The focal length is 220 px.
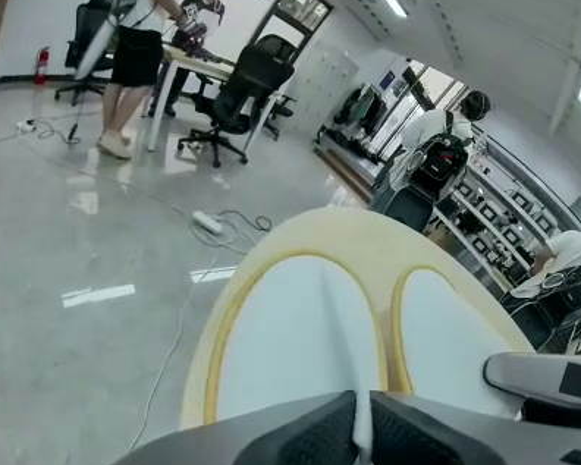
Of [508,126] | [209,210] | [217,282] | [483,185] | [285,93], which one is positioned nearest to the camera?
[217,282]

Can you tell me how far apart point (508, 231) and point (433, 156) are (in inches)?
80.31

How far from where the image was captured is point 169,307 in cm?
92.0

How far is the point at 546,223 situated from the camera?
157.6cm

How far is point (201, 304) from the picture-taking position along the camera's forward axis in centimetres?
98.9

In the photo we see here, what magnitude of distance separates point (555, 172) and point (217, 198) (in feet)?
29.882

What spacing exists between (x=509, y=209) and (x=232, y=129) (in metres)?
3.239

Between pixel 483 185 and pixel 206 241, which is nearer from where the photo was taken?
pixel 206 241

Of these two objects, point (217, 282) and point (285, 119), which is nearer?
point (217, 282)

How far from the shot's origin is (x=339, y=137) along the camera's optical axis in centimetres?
505.2

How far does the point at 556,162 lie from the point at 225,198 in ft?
29.750

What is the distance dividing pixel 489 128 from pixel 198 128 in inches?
346.33

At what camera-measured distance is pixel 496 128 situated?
5542 mm

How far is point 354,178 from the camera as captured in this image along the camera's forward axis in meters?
3.899

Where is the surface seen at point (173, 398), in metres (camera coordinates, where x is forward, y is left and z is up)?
(0.635, 0.442, -0.526)

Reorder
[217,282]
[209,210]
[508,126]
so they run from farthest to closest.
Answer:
[508,126], [209,210], [217,282]

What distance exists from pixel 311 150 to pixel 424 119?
124.24 inches

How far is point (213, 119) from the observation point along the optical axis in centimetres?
184.3

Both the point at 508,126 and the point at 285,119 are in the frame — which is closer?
the point at 285,119

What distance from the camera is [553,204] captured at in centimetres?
152.9

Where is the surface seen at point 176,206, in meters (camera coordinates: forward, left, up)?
(1.462, 0.724, 0.182)

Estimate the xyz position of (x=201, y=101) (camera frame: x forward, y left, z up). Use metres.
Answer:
(1.808, 0.757, 1.063)

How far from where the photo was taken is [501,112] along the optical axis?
5.324m
